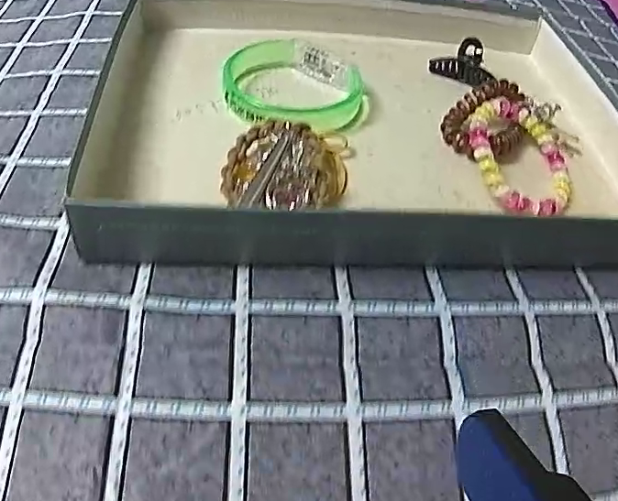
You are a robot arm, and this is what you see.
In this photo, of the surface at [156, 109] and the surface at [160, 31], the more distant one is the surface at [160, 31].
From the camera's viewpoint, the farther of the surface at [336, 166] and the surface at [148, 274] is the surface at [336, 166].
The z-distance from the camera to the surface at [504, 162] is 287mm.
